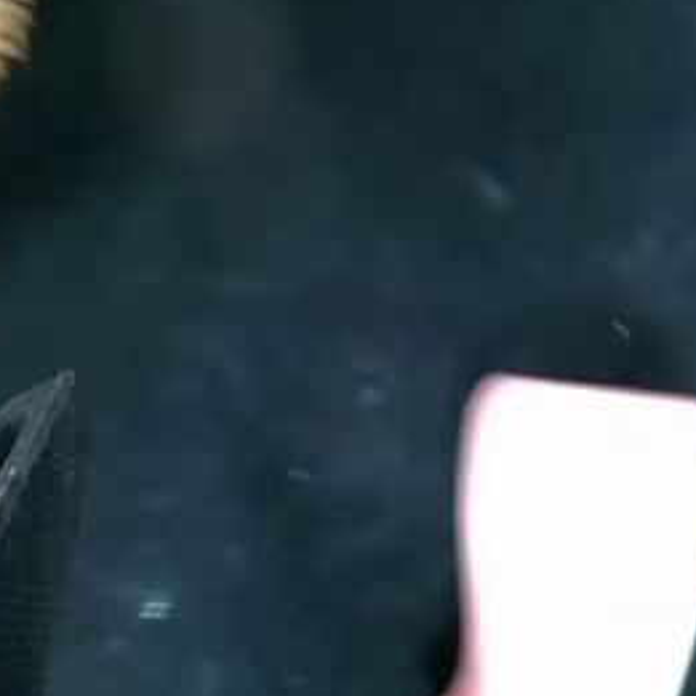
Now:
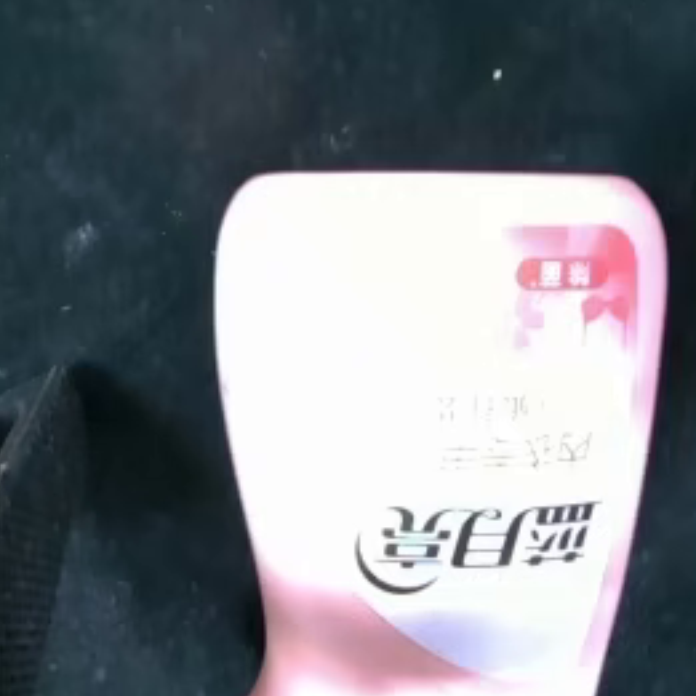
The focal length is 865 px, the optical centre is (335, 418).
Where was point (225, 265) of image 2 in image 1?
[503, 428]
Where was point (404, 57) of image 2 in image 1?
[581, 322]
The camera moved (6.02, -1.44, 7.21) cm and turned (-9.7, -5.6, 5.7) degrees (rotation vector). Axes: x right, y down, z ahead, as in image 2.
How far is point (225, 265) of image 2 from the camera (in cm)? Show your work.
Match in image 1: (503, 428)
Lens distortion: small
Without the rotation = (503, 428) rotated by (9.7, 5.6, -5.7) degrees = (589, 257)
Shift in x = 589 - 225 = 364 px
Pixels from centre = 589 - 335 = 254 px
Depth = (focal length * move right - pixels from centre * move ahead) / shift = (865 * 6.02 - 254 * 7.21) / 364 = (5207.3 - 1831.34) / 364 = 3375.96 / 364 = 9.3 cm
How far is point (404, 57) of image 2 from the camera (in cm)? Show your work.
Match in image 1: (581, 322)
Lens distortion: small
Without the rotation = (581, 322) rotated by (9.7, 5.6, -5.7) degrees = (667, 133)
Shift in x = 667 - 404 = 263 px
Pixels from centre = 667 - 335 = 332 px
Depth = (focal length * move right - pixels from centre * move ahead) / shift = (865 * 6.02 - 332 * 7.21) / 263 = (5207.3 - 2393.72) / 263 = 2813.58 / 263 = 10.7 cm
